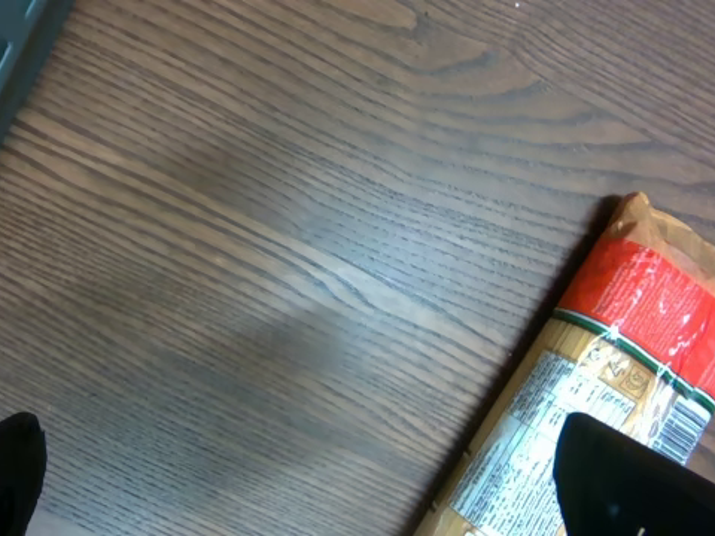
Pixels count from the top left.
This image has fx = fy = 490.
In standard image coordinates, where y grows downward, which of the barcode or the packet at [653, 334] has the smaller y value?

the packet

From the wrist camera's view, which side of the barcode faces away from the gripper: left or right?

right

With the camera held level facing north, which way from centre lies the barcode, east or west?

east

